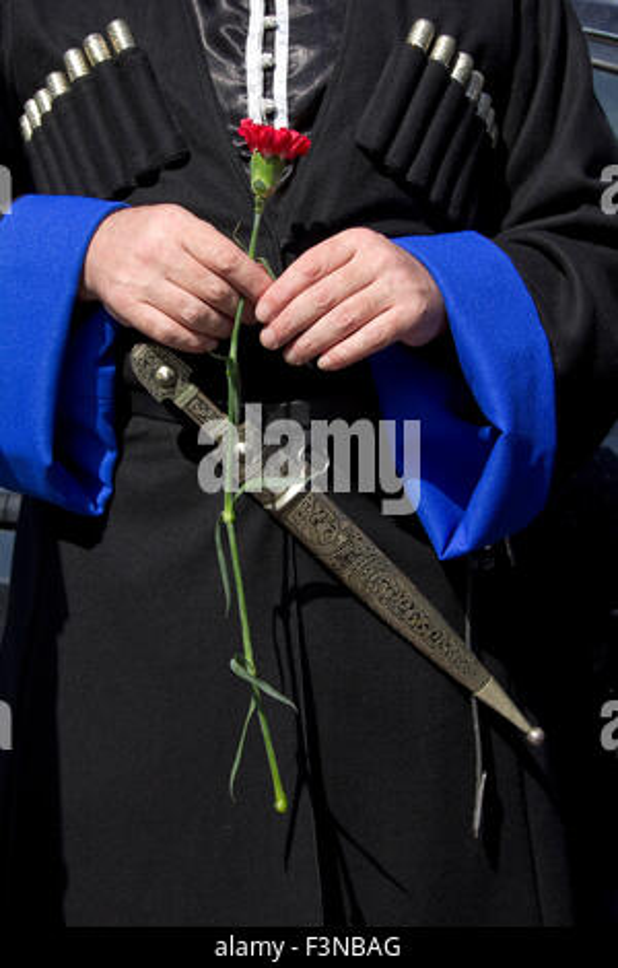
Q: Check whether the distance from the camera to the ornate dagger is below 1.7 metres.
A: yes
Q: Check whether the distance from the camera to the blue cuff at [501, 390] is below 2.1 metres.
A: yes
Q: Check whether the distance from the camera to the cartridge pocket at [431, 122] is below 3 metres.
A: yes
Q: Check whether the distance from the camera to the surface at [314, 600] is below 3 metres.
A: yes
